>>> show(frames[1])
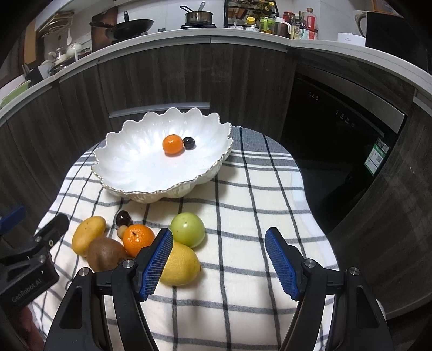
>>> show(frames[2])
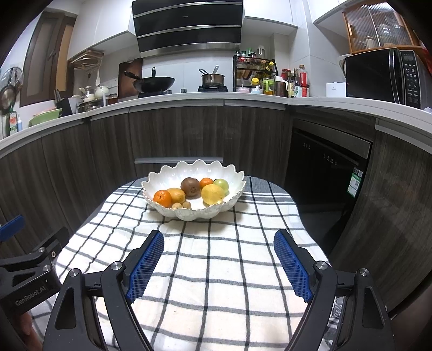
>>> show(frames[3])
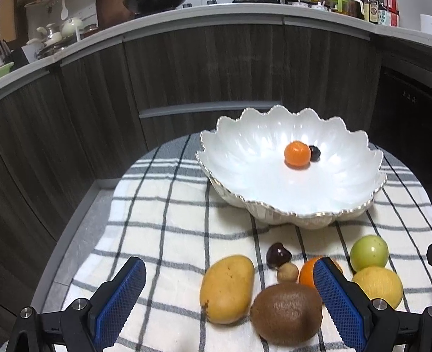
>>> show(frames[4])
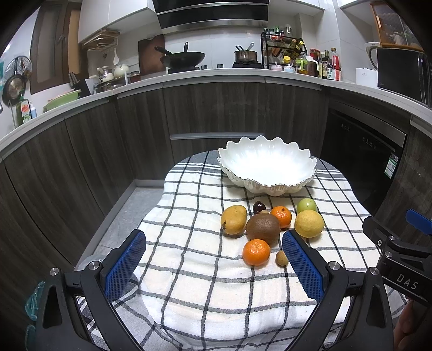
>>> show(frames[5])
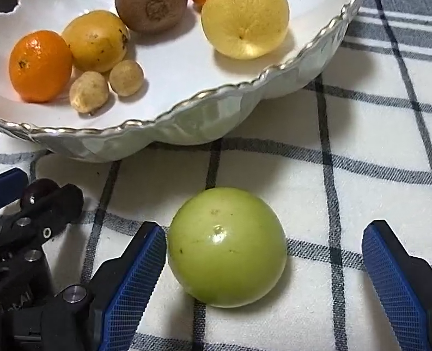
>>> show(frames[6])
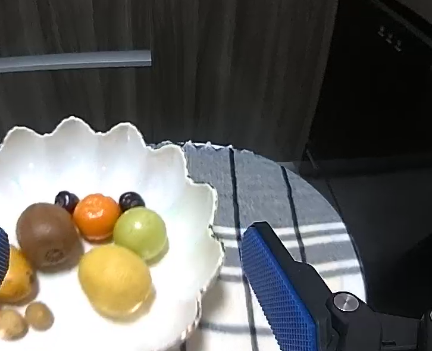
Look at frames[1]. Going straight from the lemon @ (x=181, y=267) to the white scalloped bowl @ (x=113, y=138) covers 0.328 meters.
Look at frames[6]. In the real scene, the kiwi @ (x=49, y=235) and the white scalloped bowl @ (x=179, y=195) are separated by 0.125 meters, point to point.
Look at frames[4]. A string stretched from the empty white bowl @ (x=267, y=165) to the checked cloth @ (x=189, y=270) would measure 0.404 meters.
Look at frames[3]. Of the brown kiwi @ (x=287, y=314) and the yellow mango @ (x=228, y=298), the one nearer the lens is the brown kiwi.
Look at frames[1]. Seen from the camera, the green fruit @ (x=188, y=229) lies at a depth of 0.197 meters.
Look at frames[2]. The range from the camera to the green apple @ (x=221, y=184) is 0.460 meters.
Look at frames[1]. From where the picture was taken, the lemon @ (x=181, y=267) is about 0.156 meters away.
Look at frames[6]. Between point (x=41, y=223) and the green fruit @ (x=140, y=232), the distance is 0.087 meters.
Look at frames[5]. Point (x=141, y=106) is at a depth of 0.204 meters.
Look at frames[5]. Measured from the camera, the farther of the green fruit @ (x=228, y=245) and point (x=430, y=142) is point (x=430, y=142).
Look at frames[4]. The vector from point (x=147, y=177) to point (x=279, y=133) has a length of 0.994 meters.
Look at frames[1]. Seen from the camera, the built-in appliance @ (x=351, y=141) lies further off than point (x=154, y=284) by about 0.263 meters.
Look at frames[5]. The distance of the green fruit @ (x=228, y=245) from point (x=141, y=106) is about 0.123 meters.
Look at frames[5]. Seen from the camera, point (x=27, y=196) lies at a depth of 0.162 meters.
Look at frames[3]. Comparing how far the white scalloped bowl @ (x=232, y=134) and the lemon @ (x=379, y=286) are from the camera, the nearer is the lemon.
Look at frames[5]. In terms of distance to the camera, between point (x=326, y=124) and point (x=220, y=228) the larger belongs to point (x=326, y=124).
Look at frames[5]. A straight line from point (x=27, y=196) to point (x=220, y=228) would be 0.114 meters long.
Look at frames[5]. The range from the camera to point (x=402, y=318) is 0.075 meters.
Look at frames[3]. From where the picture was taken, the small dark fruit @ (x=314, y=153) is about 0.352 meters away.
